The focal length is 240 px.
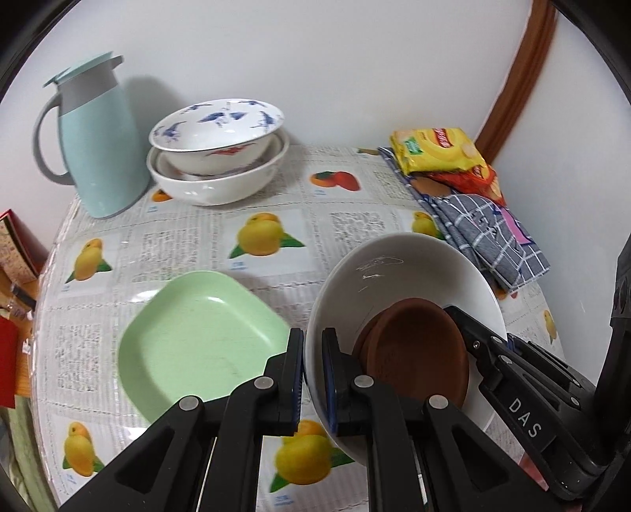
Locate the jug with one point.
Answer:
(100, 142)

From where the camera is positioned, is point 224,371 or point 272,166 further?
point 272,166

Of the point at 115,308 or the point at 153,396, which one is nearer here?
the point at 153,396

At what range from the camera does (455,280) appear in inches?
5.26

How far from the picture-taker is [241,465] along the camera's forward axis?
4.3 centimetres

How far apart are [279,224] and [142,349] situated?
0.209 metres

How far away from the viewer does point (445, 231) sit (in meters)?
0.341

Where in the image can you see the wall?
(315, 59)

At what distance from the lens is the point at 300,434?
180 millimetres

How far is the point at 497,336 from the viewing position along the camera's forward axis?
0.107 meters

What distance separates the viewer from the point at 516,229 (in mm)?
358

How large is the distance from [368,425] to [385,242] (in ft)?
0.295

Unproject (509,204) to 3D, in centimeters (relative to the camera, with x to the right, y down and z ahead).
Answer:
(55.6, -19.4, 49.0)

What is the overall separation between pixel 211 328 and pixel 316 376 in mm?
145

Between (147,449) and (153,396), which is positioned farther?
(153,396)

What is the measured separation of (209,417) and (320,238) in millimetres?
253

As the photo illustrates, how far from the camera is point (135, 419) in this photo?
0.497 feet

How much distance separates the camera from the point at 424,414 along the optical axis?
65 mm

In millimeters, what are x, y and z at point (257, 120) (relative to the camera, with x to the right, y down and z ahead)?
(-81, -233, 307)
